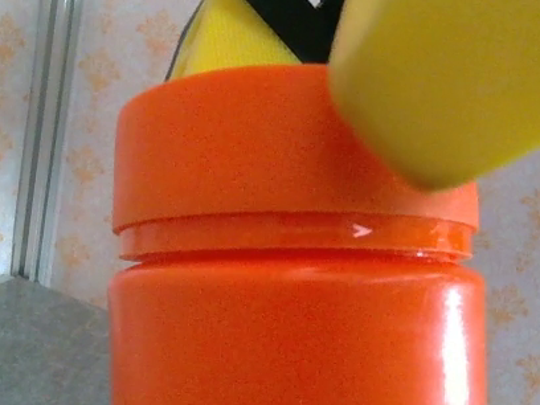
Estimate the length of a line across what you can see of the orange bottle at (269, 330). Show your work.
Real size ≈ 4.6 cm
Opposite edges: (111, 330), (485, 330)
Size in pixels = 485 − 111 = 374 px
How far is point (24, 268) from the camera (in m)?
0.727
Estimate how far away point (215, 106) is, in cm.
5.4
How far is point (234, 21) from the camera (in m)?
0.116
